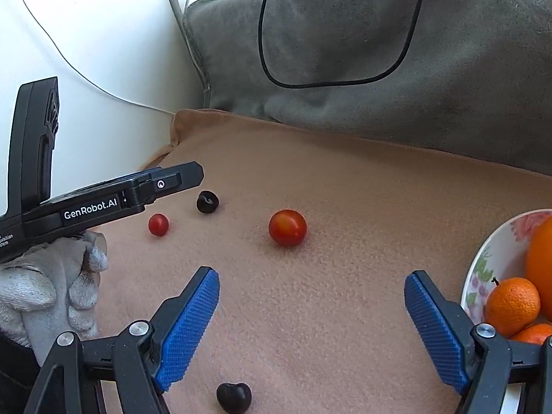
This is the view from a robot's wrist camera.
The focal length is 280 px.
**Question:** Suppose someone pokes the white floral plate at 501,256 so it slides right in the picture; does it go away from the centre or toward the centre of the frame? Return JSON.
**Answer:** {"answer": "away from the centre"}

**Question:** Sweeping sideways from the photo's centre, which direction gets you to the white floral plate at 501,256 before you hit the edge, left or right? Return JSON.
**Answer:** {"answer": "right"}

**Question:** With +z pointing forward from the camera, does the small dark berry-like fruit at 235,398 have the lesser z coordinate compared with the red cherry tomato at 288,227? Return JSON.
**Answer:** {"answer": "yes"}

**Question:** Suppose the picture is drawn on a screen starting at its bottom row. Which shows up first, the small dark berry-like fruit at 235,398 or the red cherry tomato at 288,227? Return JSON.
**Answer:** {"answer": "the small dark berry-like fruit"}

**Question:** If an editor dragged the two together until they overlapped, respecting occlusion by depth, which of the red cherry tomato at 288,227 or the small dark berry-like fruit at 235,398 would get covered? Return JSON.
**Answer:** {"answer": "the red cherry tomato"}

